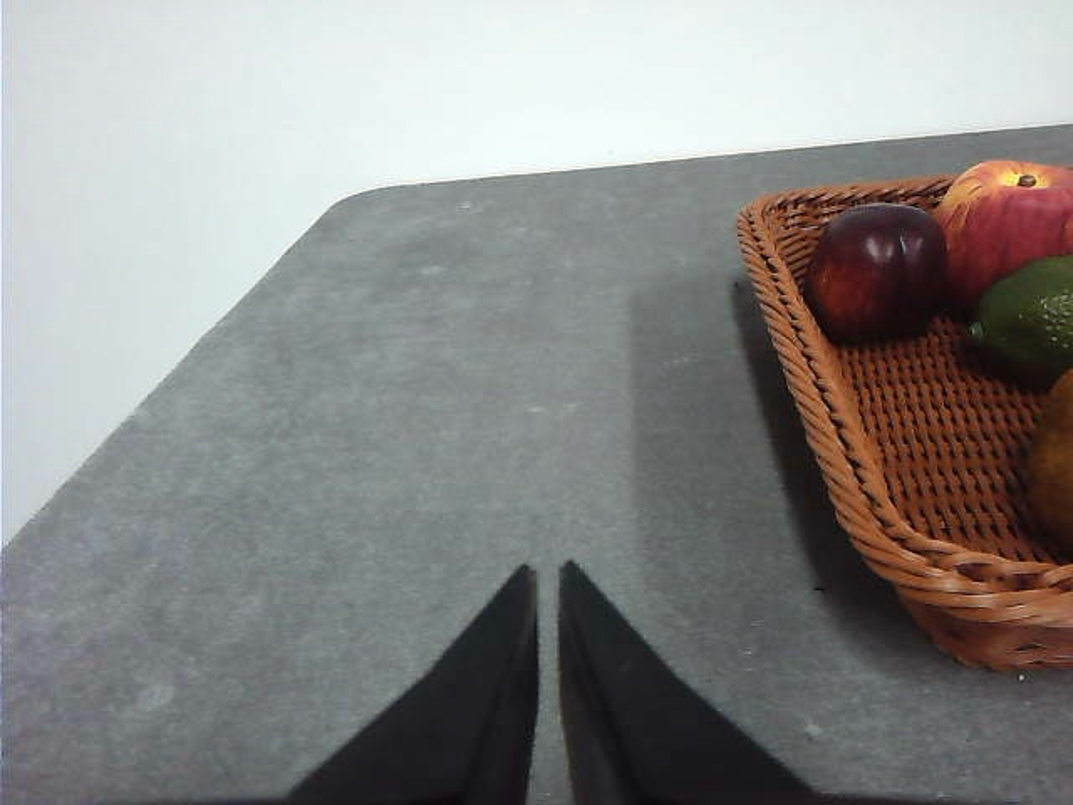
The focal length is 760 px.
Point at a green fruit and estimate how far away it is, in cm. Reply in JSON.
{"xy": [1023, 326], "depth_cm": 30.9}
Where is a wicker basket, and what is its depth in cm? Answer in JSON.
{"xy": [917, 436], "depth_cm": 31.2}
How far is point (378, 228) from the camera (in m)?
0.67
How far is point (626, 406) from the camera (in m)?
0.38
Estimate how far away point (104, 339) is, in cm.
83.6
